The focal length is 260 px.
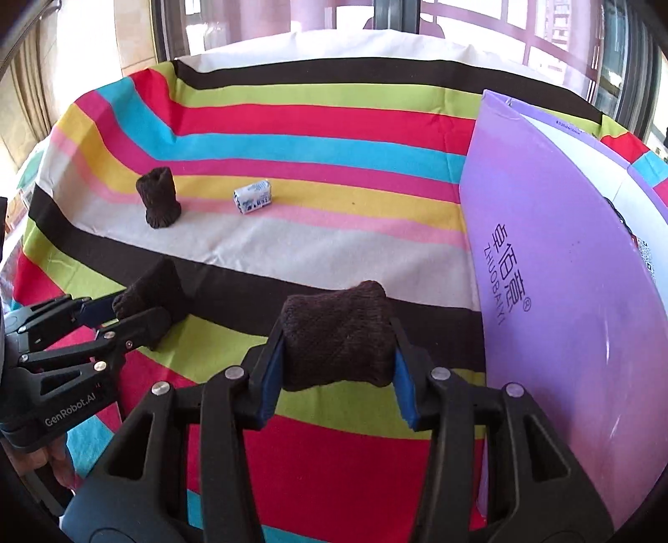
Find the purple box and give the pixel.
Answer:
(555,267)

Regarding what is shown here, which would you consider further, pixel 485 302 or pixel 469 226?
pixel 469 226

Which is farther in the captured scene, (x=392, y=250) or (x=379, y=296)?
(x=392, y=250)

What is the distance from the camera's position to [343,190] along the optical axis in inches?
9.13

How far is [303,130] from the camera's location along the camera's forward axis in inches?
12.39

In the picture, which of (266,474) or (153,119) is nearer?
(266,474)

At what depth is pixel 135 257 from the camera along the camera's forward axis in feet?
0.59

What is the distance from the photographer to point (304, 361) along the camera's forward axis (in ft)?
0.32

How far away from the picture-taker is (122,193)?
25.2cm

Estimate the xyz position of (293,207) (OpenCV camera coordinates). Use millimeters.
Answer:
(-38, -47, 216)

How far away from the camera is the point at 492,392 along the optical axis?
0.215 ft

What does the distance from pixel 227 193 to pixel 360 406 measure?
223 mm

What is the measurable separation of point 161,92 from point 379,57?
352mm

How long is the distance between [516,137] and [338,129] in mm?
243

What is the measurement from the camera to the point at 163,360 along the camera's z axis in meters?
0.13

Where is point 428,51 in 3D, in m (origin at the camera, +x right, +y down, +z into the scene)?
(0.119, -0.278, 0.238)

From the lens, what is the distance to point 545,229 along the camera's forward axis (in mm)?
90

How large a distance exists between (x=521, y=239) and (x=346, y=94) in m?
0.30
